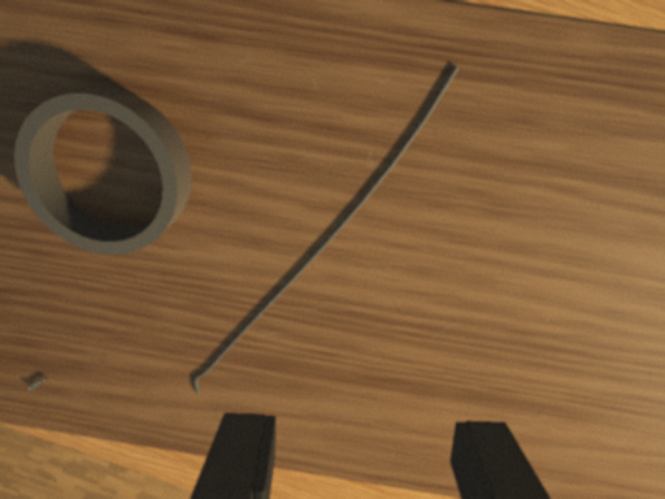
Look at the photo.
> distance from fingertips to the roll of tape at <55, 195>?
11.0 inches
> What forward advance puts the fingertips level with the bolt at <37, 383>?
9.7 inches
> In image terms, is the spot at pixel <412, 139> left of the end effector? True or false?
False
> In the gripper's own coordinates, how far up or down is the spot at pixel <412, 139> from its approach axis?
1.2 inches up
